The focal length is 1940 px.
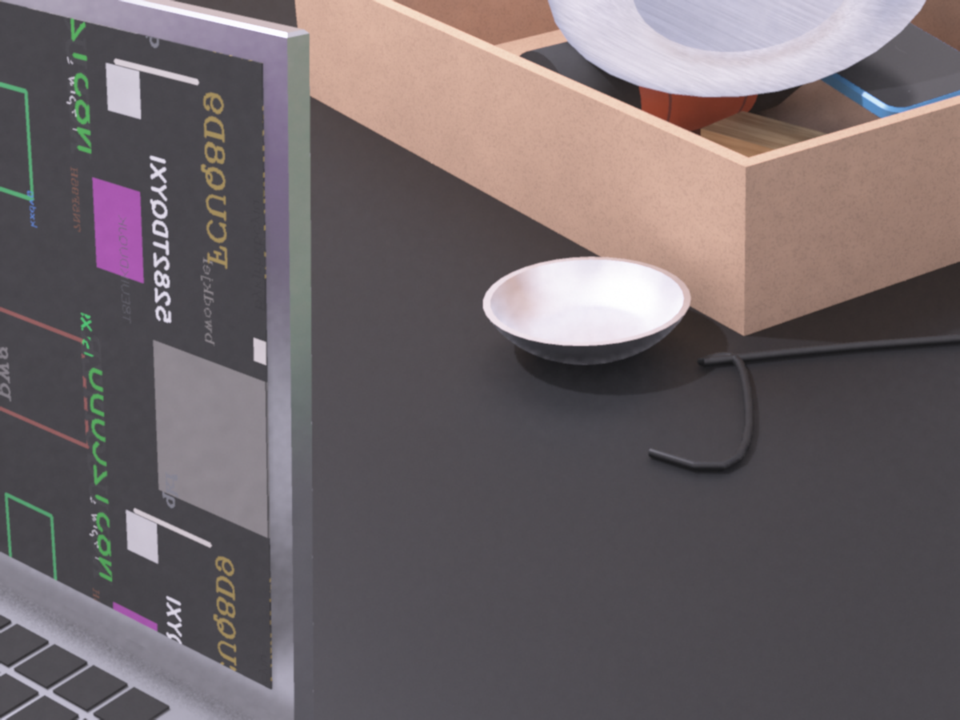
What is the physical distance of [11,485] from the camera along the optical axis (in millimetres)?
633

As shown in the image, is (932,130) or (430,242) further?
(430,242)

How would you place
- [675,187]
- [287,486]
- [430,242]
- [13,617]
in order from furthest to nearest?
[430,242] → [675,187] → [13,617] → [287,486]

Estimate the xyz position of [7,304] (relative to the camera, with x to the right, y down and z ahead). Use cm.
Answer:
(-14.7, -1.7, 60.7)

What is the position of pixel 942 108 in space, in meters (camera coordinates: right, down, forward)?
(0.195, -0.106, 0.822)

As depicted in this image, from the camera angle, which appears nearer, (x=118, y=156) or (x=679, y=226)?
(x=118, y=156)

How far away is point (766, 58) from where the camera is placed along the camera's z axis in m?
0.94

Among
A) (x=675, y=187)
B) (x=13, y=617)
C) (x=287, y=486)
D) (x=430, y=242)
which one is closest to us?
(x=287, y=486)

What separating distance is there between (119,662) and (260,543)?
3.10 inches

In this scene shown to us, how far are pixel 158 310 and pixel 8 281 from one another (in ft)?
0.23

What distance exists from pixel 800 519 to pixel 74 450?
250mm

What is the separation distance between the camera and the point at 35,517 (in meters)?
0.63

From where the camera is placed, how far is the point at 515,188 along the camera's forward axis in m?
0.94

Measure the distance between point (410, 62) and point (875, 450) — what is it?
0.38 metres

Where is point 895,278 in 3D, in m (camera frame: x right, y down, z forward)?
(0.180, -0.035, 0.845)

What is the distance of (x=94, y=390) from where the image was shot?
0.59 meters

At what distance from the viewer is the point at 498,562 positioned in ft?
2.18

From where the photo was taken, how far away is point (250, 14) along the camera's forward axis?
4.138ft

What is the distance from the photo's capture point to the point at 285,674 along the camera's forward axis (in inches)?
22.28

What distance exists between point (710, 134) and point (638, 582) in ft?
1.20

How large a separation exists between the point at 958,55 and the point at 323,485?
1.387ft

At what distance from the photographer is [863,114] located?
1.03 meters

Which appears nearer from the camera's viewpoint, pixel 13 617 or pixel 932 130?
pixel 13 617
